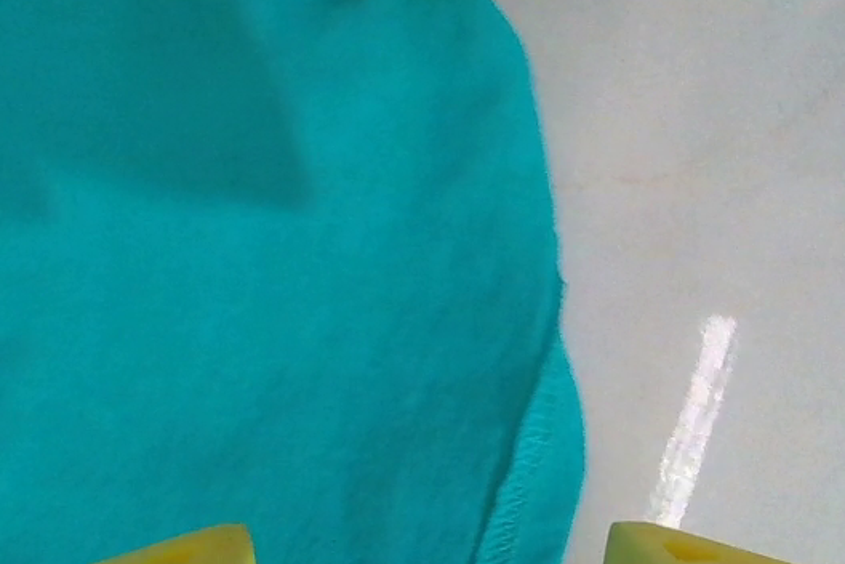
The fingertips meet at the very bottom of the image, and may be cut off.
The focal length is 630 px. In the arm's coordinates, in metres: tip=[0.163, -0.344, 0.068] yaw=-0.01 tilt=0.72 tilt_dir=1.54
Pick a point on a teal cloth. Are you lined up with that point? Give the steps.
Teal cloth: at (232, 249)
Where the gripper would land if it went straight down: (427, 537)
Offset right in the image ≈ -0.047 m
Offset up in the image ≈ 0.068 m
Image right, in the arm's axes = (cos(yaw), sin(yaw)) = (cos(-0.01), sin(-0.01)) = (1.000, -0.010)
Image up, in the arm's axes = (-sin(yaw), cos(yaw)) = (0.010, 1.000)
Move = offset right × image right + offset up × image up = -0.047 × (1.000, -0.010) + 0.068 × (0.010, 1.000) = (-0.046, 0.068) m
Target = tip + move = (0.163, -0.344) + (-0.046, 0.068) = (0.117, -0.276) m
Length of the move = √((-0.046)² + 0.068²) = 0.082 m
Lined up (within 0.02 m)? 0.082 ≥ 0.02, so no
